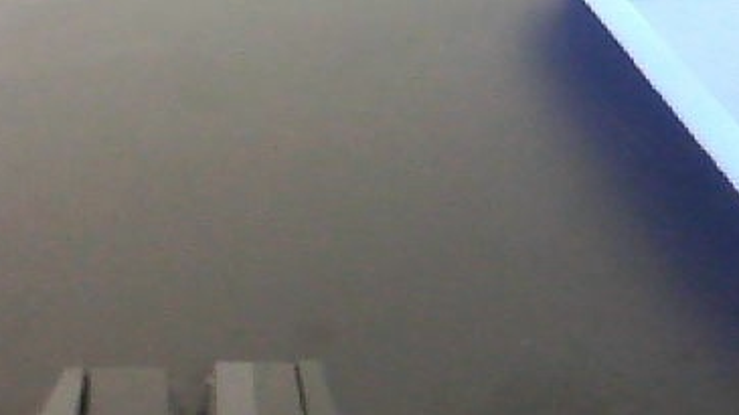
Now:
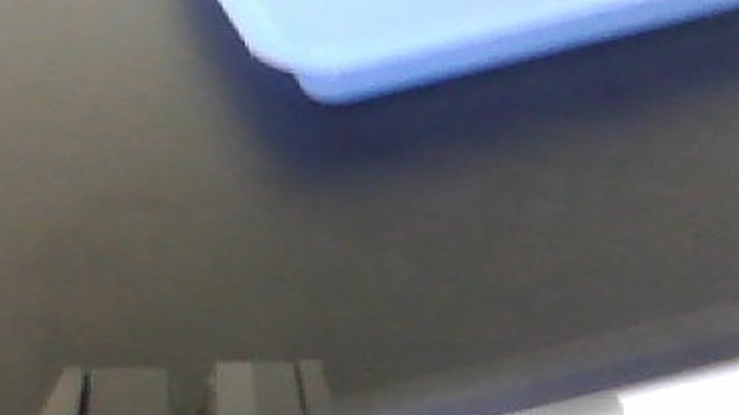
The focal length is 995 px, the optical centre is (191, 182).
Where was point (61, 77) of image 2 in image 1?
[421, 171]
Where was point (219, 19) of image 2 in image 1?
[630, 109]
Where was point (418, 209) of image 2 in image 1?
out of view
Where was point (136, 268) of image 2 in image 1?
out of view
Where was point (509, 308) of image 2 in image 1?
out of view
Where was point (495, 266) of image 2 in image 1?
out of view
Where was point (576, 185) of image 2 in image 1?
out of view
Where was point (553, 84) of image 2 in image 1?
out of view
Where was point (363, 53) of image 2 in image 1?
out of view
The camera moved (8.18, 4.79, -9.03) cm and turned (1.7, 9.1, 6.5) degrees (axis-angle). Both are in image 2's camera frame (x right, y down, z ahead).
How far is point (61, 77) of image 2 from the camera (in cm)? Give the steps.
Match in image 1: (421, 171)
Lens distortion: small
With the camera's turn undone = (421, 171) rotated by (-1.7, -9.1, -6.5) degrees = (258, 184)
Disparity in x = 258 − 61 = 197 px
Pixels from centre = 258 − 191 = 67 px
Depth = (focal length × move right − pixels from centre × move ahead) / disparity = (995 × 8.18 − 67 × (-9.03)) / 197 = (8139.1 − (-605.01)) / 197 = 8744.11 / 197 = 44.4 cm
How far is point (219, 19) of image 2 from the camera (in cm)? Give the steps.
Match in image 1: (630, 109)
Lens distortion: small
With the camera's turn undone = (630, 109) rotated by (-1.7, -9.1, -6.5) degrees = (443, 104)
Disparity in x = 443 − 219 = 224 px
Pixels from centre = 443 − 191 = 252 px
Depth = (focal length × move right − pixels from centre × move ahead) / disparity = (995 × 8.18 − 252 × (-9.03)) / 224 = (8139.1 − (-2275.56)) / 224 = 10414.66 / 224 = 46.5 cm
